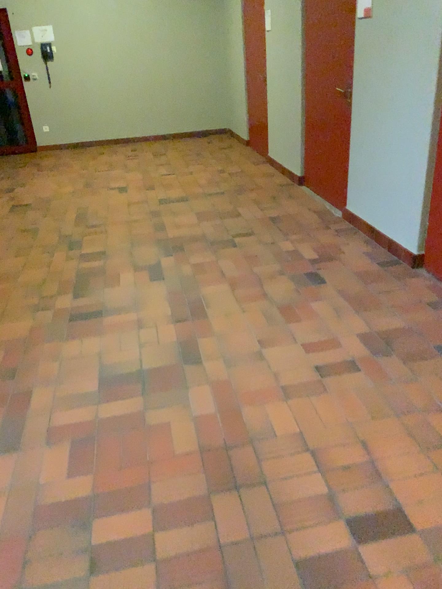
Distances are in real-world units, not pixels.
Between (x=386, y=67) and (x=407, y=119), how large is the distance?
435 millimetres

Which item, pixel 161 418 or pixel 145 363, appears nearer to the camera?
pixel 161 418

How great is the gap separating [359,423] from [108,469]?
3.26ft

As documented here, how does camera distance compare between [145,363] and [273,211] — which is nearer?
[145,363]

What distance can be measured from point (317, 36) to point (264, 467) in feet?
12.7

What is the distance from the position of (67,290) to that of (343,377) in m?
1.93

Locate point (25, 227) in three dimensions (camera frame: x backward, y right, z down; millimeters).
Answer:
(-4539, -1806, -560)

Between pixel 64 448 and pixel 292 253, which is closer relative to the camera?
pixel 64 448

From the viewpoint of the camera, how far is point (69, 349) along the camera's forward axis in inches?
102

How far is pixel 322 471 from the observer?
1.76 metres

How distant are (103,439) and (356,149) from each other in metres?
2.91

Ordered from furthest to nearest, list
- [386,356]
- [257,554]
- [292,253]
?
1. [292,253]
2. [386,356]
3. [257,554]

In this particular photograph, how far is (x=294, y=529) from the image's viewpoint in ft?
5.10

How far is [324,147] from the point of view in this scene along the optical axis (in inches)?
175

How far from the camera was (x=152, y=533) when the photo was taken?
62.1 inches

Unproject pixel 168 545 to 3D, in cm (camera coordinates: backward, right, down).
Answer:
(-154, -16, 81)

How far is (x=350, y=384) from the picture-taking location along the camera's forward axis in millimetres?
2193

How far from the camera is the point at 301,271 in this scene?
3299 mm

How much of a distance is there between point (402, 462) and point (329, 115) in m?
3.29

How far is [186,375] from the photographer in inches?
92.0

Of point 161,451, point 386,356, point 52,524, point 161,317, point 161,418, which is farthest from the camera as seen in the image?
point 161,317

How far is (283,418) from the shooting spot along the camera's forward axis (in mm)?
2020

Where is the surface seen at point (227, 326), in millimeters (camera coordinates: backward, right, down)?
(-2719, 44, 215)
